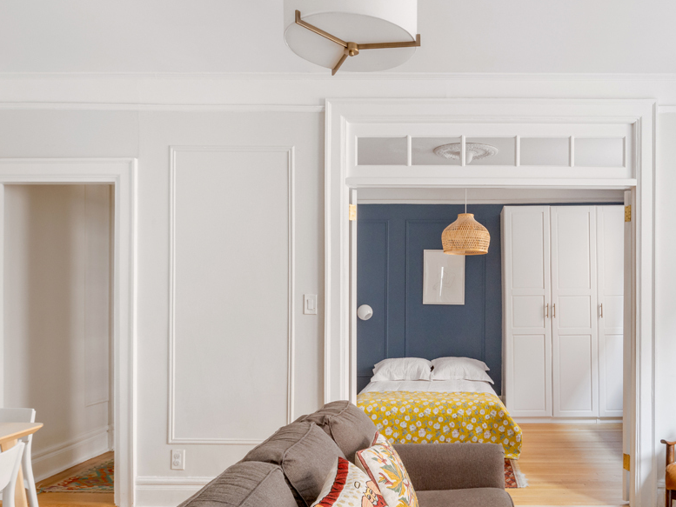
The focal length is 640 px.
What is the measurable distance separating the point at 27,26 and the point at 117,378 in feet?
6.34

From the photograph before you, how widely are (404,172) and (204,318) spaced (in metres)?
1.49

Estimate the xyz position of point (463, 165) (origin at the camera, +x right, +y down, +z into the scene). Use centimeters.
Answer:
(76, -51, 376)

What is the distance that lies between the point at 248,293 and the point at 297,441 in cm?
206

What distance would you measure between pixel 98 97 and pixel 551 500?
3699mm

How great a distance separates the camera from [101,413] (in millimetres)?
5582

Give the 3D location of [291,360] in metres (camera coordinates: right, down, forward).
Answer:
(-0.25, 0.65, 3.88)

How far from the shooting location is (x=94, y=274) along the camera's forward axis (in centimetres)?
554

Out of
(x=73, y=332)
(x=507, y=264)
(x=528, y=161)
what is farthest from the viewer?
(x=507, y=264)

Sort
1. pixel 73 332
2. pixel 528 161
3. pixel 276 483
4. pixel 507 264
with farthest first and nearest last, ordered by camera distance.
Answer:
pixel 507 264, pixel 73 332, pixel 528 161, pixel 276 483

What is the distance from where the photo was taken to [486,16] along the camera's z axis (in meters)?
3.01

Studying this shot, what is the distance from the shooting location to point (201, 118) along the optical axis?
4098 mm

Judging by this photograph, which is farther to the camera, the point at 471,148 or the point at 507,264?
the point at 507,264

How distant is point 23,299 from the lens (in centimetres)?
466

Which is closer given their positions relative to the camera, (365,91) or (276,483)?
(276,483)

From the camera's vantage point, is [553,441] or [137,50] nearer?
[137,50]

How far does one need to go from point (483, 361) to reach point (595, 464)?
204cm

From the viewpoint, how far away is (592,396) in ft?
19.9

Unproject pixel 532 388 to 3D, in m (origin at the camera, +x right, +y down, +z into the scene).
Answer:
(1.99, 1.37, 6.16)

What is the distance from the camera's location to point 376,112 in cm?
392

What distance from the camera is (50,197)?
4983 millimetres

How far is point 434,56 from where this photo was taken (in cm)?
356

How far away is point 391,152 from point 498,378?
11.2 ft
